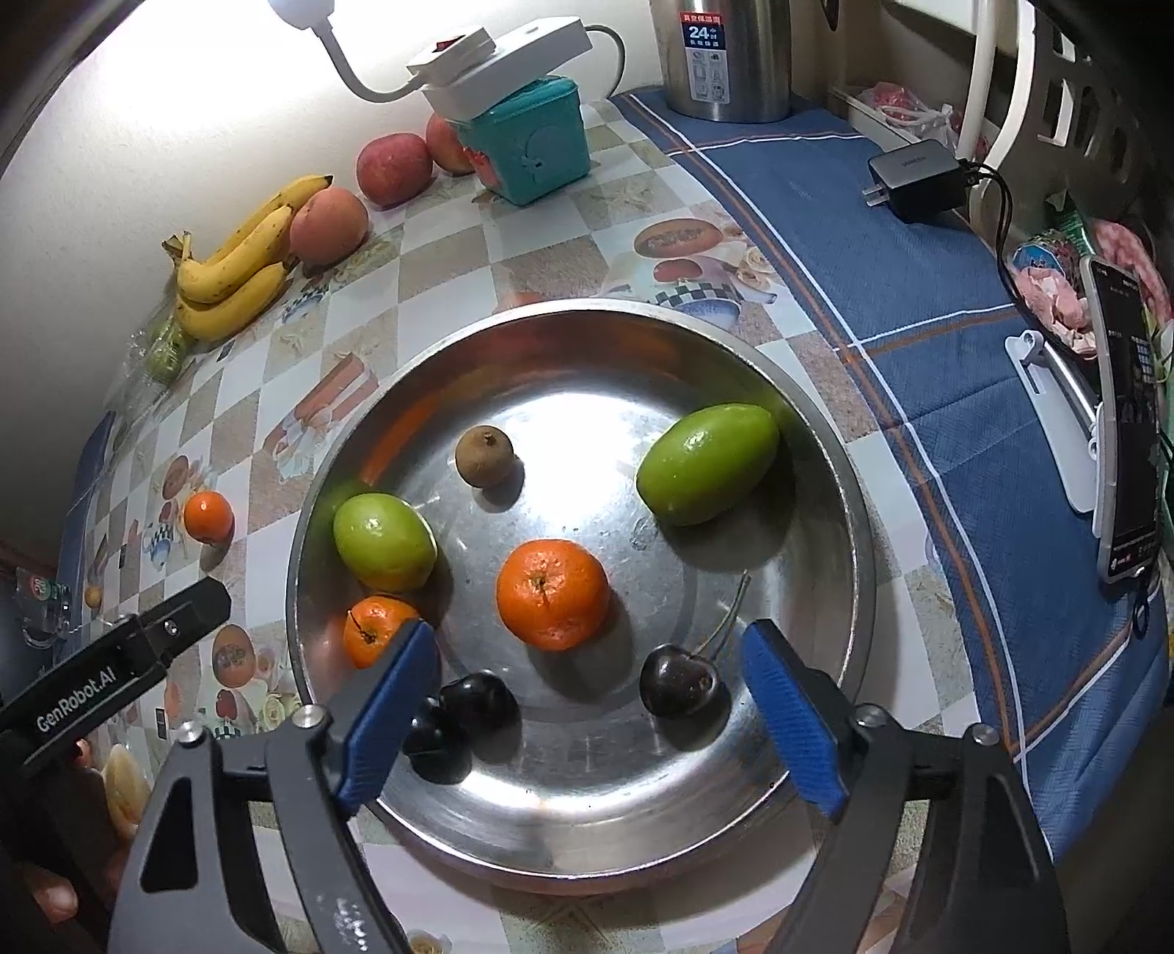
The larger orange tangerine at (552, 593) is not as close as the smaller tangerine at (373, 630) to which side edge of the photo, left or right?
left
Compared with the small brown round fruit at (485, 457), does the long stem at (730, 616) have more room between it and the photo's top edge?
yes
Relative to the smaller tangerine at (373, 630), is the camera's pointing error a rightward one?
yes
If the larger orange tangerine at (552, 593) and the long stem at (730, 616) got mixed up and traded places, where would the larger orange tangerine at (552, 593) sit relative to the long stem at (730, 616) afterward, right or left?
right
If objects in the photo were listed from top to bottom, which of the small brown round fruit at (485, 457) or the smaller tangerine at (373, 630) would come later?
the smaller tangerine
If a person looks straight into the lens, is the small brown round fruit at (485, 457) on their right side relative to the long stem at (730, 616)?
yes
